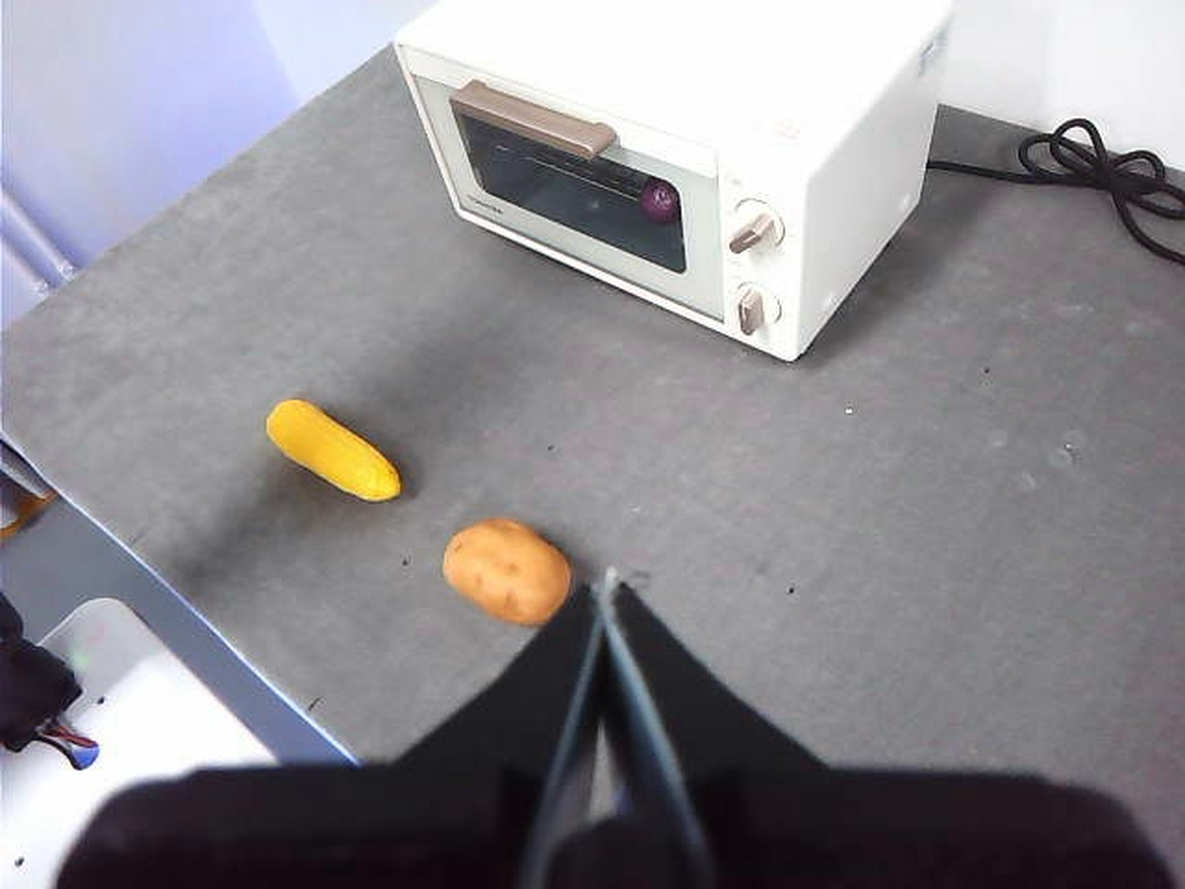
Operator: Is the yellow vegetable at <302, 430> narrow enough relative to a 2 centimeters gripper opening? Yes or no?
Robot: No.
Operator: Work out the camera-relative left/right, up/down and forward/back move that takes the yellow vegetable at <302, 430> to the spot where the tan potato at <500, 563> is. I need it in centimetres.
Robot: 16.8 to the right, 8.8 down and 10.9 back
